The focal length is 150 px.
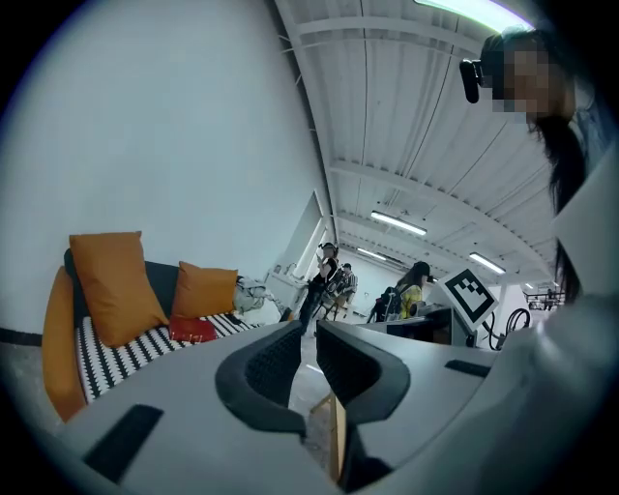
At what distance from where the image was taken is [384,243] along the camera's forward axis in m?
4.161

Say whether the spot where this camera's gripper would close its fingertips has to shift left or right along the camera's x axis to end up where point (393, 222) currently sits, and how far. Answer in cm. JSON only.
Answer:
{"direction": "right", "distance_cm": 160.6}

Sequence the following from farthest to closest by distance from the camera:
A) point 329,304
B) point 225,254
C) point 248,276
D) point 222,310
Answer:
point 329,304, point 248,276, point 225,254, point 222,310

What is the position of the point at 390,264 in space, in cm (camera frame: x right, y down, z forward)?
(252.6, 42.9, 422.6)

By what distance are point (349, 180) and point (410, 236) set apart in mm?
2196

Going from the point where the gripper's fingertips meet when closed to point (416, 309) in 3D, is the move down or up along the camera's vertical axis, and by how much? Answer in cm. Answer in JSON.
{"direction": "down", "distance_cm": 3.0}

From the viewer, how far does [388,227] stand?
337.4 cm

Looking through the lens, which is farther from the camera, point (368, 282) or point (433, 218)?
point (368, 282)

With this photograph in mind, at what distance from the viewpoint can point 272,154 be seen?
126.2 cm

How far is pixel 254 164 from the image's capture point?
1.139 m

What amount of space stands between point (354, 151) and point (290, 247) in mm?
1820

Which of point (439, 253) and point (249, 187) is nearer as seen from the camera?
point (249, 187)

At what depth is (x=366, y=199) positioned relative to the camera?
2891 millimetres

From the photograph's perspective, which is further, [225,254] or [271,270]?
[271,270]

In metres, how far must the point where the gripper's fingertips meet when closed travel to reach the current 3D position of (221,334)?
1.035

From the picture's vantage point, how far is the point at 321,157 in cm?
223.1

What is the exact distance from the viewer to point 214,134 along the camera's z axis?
70.8 cm

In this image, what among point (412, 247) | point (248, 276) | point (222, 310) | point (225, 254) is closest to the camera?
point (222, 310)

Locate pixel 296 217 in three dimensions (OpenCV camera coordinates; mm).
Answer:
(-203, -525, 2228)

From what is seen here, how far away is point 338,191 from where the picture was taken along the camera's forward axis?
10.167ft

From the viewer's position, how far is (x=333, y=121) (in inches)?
60.73

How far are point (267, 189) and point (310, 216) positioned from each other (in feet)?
4.886

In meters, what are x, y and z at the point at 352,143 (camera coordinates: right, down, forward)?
(0.616, -1.541, 1.775)

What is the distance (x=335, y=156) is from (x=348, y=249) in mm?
3044

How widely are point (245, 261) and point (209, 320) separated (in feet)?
2.431

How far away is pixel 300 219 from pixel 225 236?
55.40 inches

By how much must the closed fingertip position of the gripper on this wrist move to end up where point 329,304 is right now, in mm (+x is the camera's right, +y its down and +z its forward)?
(399, 1044, 2774)
